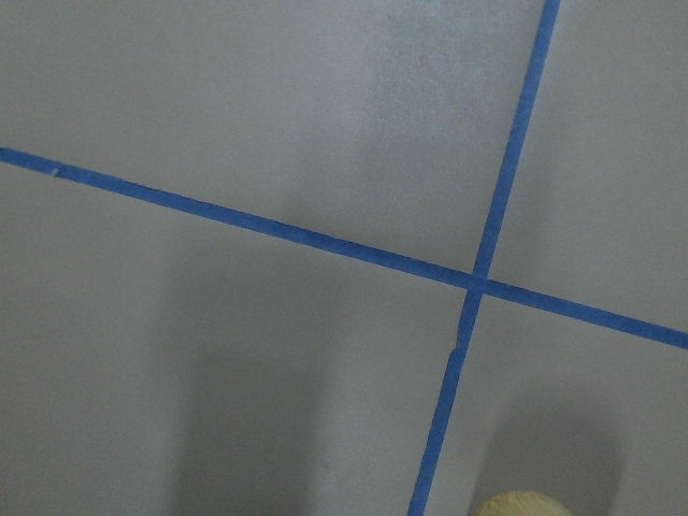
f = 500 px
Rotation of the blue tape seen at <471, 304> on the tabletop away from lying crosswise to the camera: 75 deg
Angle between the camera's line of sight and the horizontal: 87 deg
